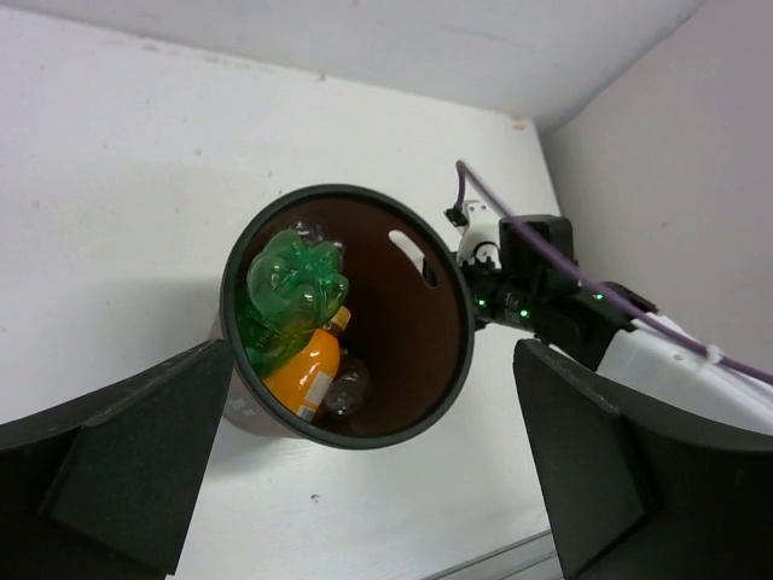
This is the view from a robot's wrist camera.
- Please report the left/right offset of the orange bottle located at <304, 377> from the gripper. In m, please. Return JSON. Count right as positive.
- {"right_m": -0.064}
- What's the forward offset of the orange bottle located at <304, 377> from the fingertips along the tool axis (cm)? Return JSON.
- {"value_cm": 11.3}
